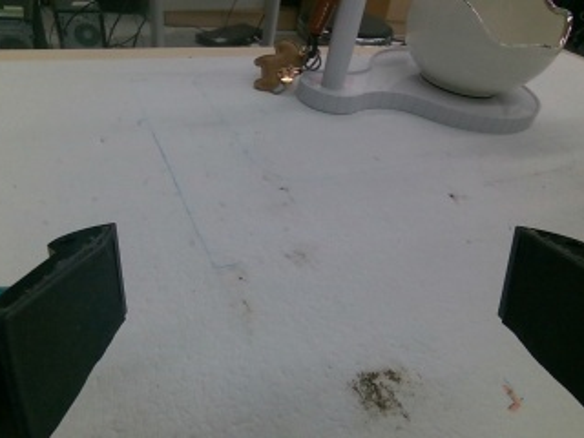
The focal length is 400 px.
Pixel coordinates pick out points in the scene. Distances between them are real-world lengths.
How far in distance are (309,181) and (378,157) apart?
6.8 centimetres

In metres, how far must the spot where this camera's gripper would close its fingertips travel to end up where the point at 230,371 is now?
0.07

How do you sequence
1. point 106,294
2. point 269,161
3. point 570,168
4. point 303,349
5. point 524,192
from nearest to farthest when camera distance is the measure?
point 106,294 → point 303,349 → point 269,161 → point 524,192 → point 570,168

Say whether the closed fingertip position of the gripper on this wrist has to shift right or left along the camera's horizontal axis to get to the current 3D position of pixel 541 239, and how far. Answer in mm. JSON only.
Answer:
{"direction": "right", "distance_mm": 47}

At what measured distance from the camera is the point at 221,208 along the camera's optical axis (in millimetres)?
220

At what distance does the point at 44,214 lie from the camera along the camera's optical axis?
7.60 inches

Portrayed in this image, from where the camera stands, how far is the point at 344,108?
0.33m

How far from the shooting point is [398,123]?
34.2cm

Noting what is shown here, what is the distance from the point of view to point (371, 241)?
0.22 metres

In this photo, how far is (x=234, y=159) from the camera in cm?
25.7

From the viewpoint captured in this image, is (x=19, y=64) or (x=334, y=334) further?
(x=19, y=64)

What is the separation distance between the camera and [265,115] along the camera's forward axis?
31.1 centimetres

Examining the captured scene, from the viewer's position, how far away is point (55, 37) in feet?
4.65

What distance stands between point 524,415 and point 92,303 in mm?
168

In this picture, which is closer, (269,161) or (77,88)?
(269,161)

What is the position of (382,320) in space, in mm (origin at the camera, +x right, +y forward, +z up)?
(41, 183, -46)

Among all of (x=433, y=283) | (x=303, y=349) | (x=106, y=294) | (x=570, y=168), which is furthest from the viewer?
(x=570, y=168)

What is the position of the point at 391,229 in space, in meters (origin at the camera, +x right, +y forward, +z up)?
(0.057, 0.232, -0.006)

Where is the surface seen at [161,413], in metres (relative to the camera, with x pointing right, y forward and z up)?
(-0.045, 0.135, -0.068)

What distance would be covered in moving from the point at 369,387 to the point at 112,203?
15.5 centimetres

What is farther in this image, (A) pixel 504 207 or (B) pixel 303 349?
(A) pixel 504 207

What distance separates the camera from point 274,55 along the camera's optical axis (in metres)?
0.35

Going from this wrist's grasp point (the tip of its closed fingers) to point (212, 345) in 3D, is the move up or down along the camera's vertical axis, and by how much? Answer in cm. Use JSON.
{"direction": "down", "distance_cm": 4.3}

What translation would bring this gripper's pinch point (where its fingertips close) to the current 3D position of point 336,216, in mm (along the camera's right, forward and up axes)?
(22, 119, 9)

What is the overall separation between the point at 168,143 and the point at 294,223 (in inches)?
4.14

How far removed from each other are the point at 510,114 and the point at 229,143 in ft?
0.85

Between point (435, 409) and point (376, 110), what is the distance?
261 millimetres
